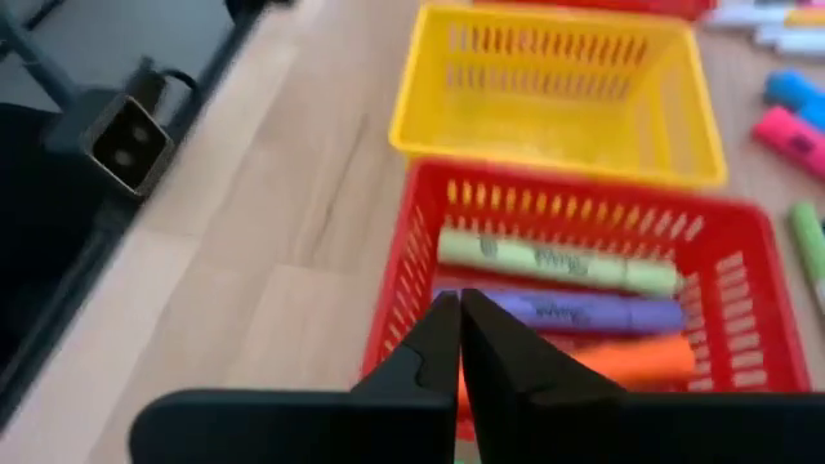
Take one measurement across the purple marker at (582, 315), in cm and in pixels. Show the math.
Real size ≈ 1.9 cm
Edges: (581, 333), (584, 293)
Apparent size = sqrt((584 - 581)^2 + (333 - 293)^2) = 40 px
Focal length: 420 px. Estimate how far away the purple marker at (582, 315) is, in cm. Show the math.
Depth = focal length * real size / apparent size = 420 * 1.9 / 40 = 19.9 cm
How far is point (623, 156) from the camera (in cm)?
25.5
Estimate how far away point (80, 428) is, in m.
0.188
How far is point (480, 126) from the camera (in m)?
0.267
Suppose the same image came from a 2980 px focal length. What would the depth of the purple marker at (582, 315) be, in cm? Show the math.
Depth = focal length * real size / apparent size = 2980 * 1.9 / 40 = 141.6 cm
